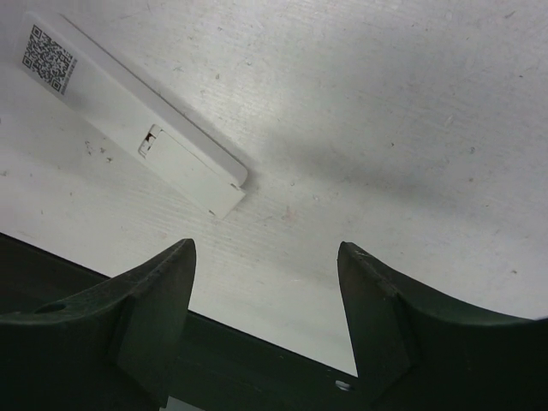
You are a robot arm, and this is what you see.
Operator: How far back from the lens is point (x=301, y=71), in inches? Reply in plain English.
Robot: It's roughly 7.2 inches from the lens.
Operator: How far back from the lens is point (x=14, y=218), in inches? Reply in plain English.
Robot: It's roughly 11.2 inches from the lens.
Operator: How far back from the lens is point (x=297, y=252), in inches? Reply in plain English.
Robot: It's roughly 9.3 inches from the lens.
Operator: How far back from the lens is point (x=79, y=162), in inches? Reply in plain English.
Robot: It's roughly 9.5 inches from the lens.
Operator: How far back from the lens is point (x=59, y=168), in inches? Reply in plain English.
Robot: It's roughly 9.8 inches from the lens.
Operator: How far back from the lens is point (x=520, y=104), in inches? Reply in plain English.
Robot: It's roughly 6.6 inches from the lens.
Operator: How far is point (x=59, y=168) away from point (x=14, y=218), in inches? Reply in plain English.
Robot: Straight line: 3.2 inches.
